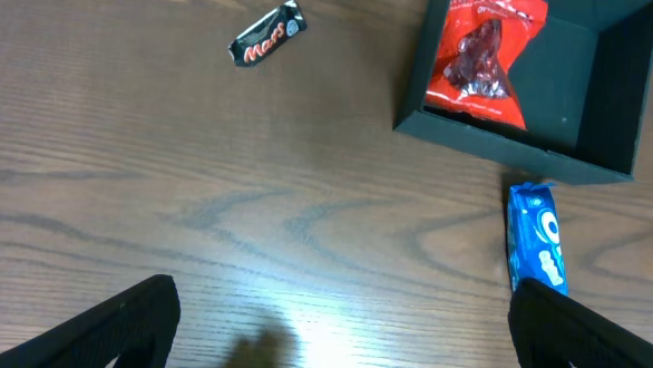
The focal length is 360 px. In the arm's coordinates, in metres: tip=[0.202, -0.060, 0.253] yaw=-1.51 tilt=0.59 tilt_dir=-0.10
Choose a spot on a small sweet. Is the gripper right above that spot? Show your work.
Small sweet: pixel (283, 22)
Where the gripper would land: (311, 234)
Error right in the picture ≈ -0.032 m
Error up in the picture ≈ 0.203 m
Picture right, in the arm's axes = (cos(yaw), sin(yaw)) = (cos(-1.51), sin(-1.51)) = (0.061, -0.998)
Picture up, in the arm's axes = (-sin(yaw), cos(yaw)) = (0.998, 0.061)
Move = error right · picture right + error up · picture up = -0.032 · (0.061, -0.998) + 0.203 · (0.998, 0.061) = (0.201, 0.044) m
Target = tip + move = (0.202, -0.060) + (0.201, 0.044) = (0.403, -0.016) m
Length of the move = √(0.201² + 0.044²) = 0.206 m
Lined up (within 0.02 m)? 0.206 ≥ 0.02, so no
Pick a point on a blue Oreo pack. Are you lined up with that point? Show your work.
Blue Oreo pack: pixel (533, 232)
Where the gripper would land: (311, 234)
Error right in the picture ≈ 0.205 m
Error up in the picture ≈ 0.004 m
Picture right, in the arm's axes = (cos(yaw), sin(yaw)) = (cos(-1.51), sin(-1.51)) = (0.061, -0.998)
Picture up, in the arm's axes = (-sin(yaw), cos(yaw)) = (0.998, 0.061)
Move = error right · picture right + error up · picture up = 0.205 · (0.061, -0.998) + 0.004 · (0.998, 0.061) = (0.016, -0.204) m
Target = tip + move = (0.202, -0.060) + (0.016, -0.204) = (0.218, -0.264) m
Length of the move = √(0.016² + (-0.204)²) = 0.205 m
Lined up (within 0.02 m)? 0.205 ≥ 0.02, so no
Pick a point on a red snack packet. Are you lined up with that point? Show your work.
Red snack packet: pixel (496, 18)
Where the gripper would land: (311, 234)
Error right in the picture ≈ 0.170 m
Error up in the picture ≈ 0.205 m
Picture right, in the arm's axes = (cos(yaw), sin(yaw)) = (cos(-1.51), sin(-1.51)) = (0.061, -0.998)
Picture up, in the arm's axes = (-sin(yaw), cos(yaw)) = (0.998, 0.061)
Move = error right · picture right + error up · picture up = 0.170 · (0.061, -0.998) + 0.205 · (0.998, 0.061) = (0.215, -0.157) m
Target = tip + move = (0.202, -0.060) + (0.215, -0.157) = (0.417, -0.217) m
Length of the move = √(0.215² + (-0.157)²) = 0.266 m
Lined up (within 0.02 m)? 0.266 ≥ 0.02, so no
